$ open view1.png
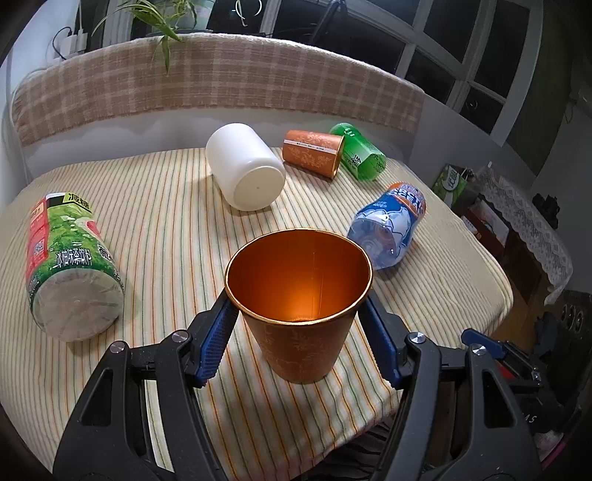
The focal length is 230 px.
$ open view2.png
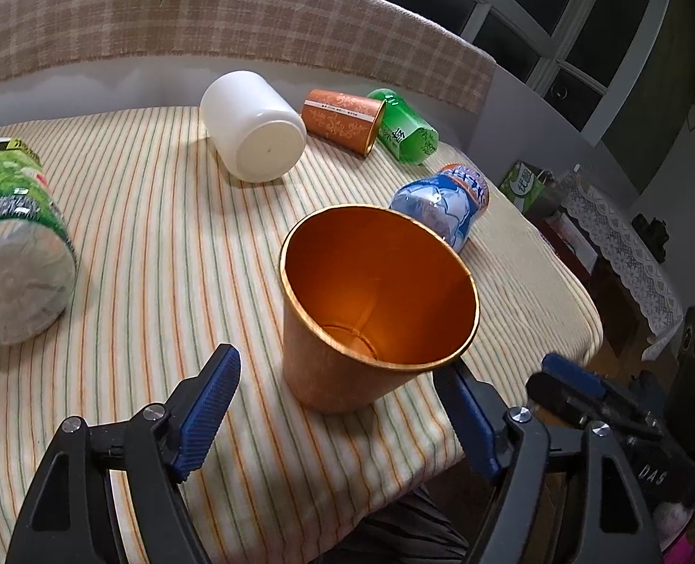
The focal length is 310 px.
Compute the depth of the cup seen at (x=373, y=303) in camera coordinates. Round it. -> Approximately 15 cm.
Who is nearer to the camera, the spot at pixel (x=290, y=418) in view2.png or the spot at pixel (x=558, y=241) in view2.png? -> The spot at pixel (x=290, y=418) in view2.png.
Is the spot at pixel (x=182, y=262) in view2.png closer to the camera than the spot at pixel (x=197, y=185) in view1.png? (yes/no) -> Yes.
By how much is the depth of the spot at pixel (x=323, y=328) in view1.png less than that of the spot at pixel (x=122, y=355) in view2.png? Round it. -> 4 cm.
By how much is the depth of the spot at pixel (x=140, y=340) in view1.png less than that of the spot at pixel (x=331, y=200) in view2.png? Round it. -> 14 cm.
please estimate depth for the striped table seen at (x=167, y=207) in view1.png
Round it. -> Approximately 23 cm.
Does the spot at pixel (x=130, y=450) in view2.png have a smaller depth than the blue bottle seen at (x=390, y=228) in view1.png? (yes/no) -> Yes.
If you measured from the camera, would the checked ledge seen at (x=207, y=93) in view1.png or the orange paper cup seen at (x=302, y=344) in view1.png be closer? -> The orange paper cup.
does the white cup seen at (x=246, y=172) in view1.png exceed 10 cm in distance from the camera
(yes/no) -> Yes.
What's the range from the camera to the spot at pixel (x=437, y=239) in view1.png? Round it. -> Approximately 31 cm.
